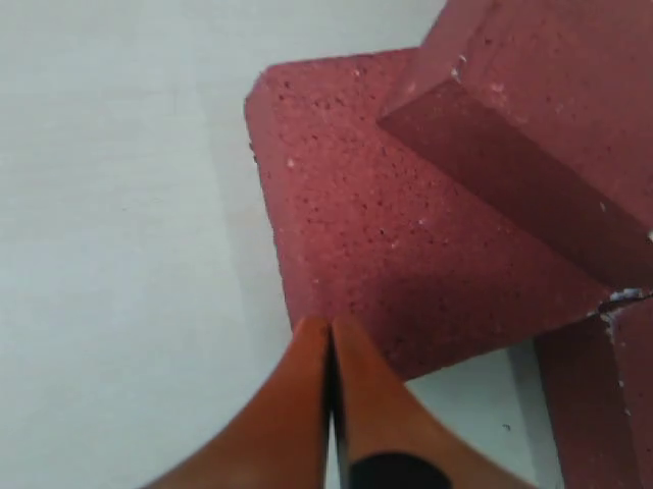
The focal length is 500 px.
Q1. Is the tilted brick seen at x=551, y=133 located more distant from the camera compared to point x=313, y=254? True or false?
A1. false

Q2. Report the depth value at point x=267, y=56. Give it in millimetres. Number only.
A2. 222

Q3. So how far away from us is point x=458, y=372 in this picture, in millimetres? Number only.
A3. 236

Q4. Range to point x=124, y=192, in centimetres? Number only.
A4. 19.7

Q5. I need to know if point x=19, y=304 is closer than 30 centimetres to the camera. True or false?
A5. true

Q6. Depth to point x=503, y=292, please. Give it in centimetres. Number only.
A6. 19.0

